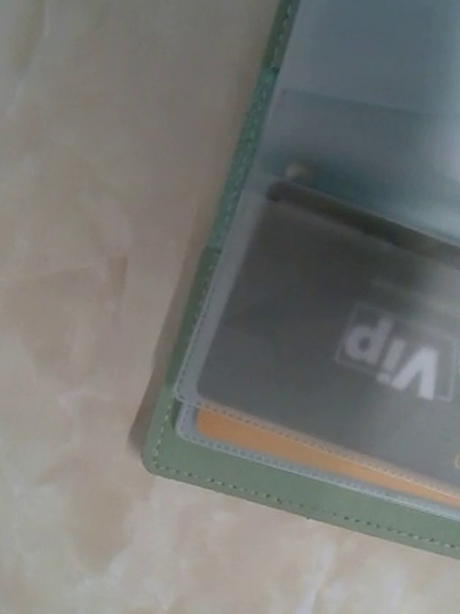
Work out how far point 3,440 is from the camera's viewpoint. 153 millimeters.
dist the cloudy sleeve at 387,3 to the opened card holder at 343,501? 121 millimeters.
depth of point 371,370 135 millimeters.
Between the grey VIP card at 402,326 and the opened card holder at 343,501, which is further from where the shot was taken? The opened card holder.
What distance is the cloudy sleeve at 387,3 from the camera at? 118 millimeters.
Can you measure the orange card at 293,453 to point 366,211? 62 millimeters.
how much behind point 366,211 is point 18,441 25 millimeters.
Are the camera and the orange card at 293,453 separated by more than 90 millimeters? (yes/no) Yes.
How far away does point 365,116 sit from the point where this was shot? 124 millimeters.
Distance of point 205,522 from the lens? 156 millimeters.
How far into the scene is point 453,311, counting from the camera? 131 millimeters.
